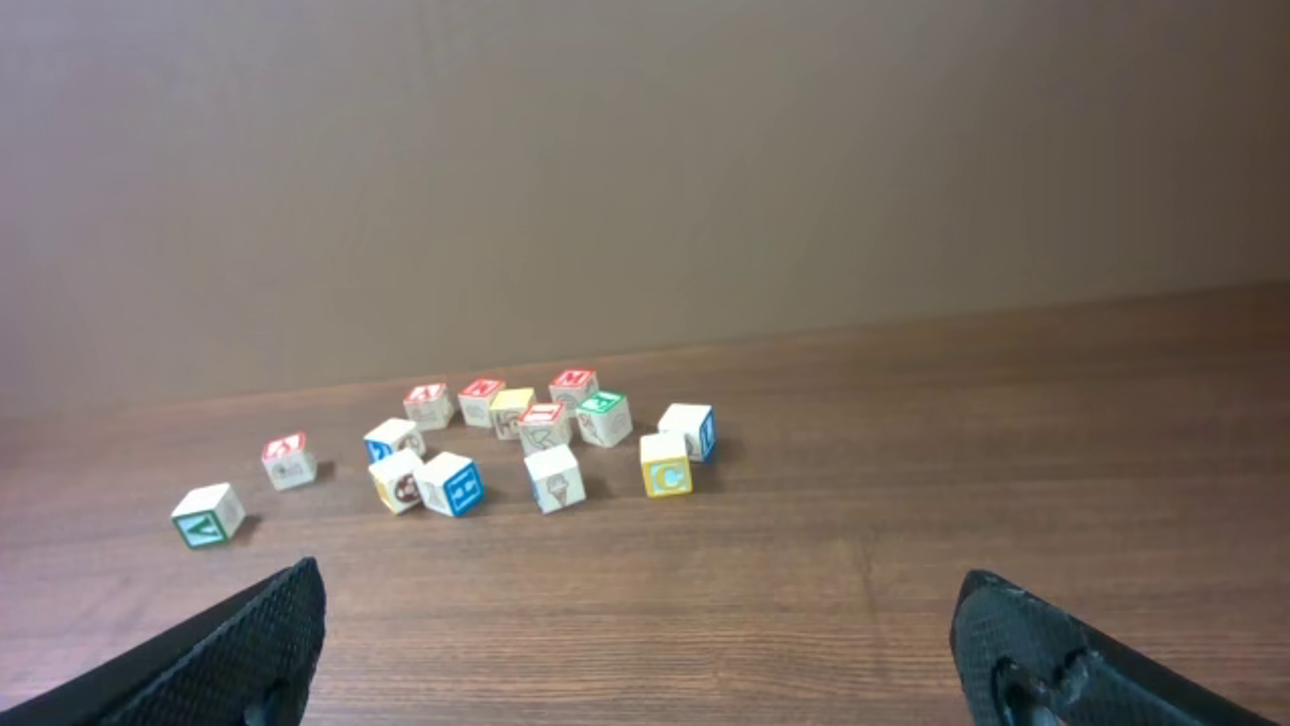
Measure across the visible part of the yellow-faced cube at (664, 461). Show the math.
Actual size ~ 3.9 cm
Edge pixels: (661, 435), (669, 494)
Size in pixels = sqrt((669 - 661)**2 + (494 - 435)**2) = 60 px
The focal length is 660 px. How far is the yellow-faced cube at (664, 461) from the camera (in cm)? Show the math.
Depth = focal length * actual size / size in pixels = 660 * 3.9 / 60 = 42.9 cm
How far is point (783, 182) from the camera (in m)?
0.561
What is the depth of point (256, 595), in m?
0.080
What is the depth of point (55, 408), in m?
0.750
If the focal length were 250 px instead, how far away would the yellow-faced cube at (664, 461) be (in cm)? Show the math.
Depth = focal length * actual size / size in pixels = 250 * 3.9 / 60 = 16.2 cm
